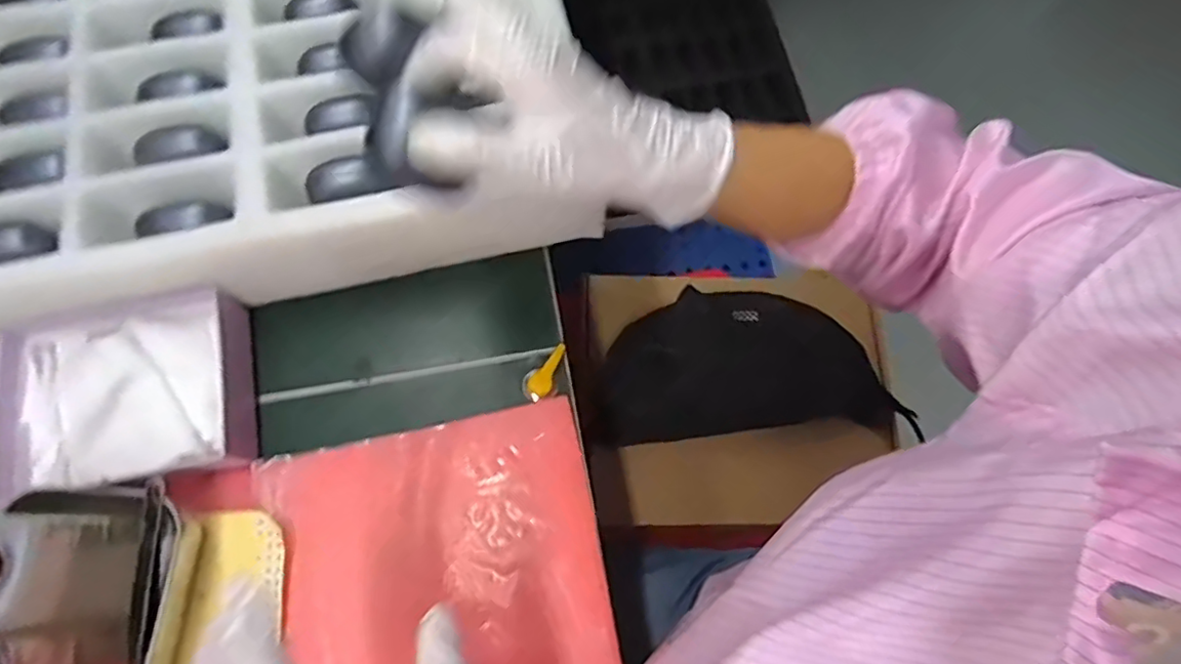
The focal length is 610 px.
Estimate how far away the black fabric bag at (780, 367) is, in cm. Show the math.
Opposite edges: (599, 418), (916, 413)
Physical size: about 32.5 cm
Apparent size = sqrt((916 - 599)^2 + (418 - 413)^2) = 317 px
Depth = focal length * physical size / apparent size = 610 * 32.5 / 317 = 62.5 cm
